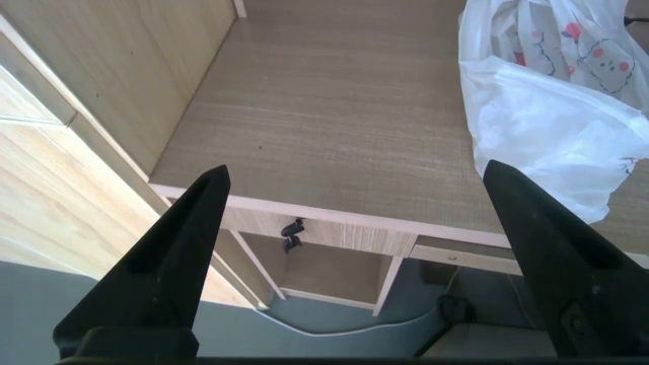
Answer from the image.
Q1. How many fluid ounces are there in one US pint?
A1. 16 fluid ounces

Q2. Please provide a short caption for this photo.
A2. A gripper is held above a wooden desk with a white plastic bag on it.

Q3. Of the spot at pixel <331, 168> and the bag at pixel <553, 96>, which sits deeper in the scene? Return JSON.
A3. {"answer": "spot at pixel <331, 168>"}

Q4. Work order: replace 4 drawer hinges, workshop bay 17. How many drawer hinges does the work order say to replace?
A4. 4 drawer hinges

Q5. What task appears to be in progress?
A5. The gripper is positioned over the desk, but it holds nothing, so the exact task is unclear.

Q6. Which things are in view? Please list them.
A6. Gripper fingers, wooden desk, white plastic bag, open compartment, cables, floor

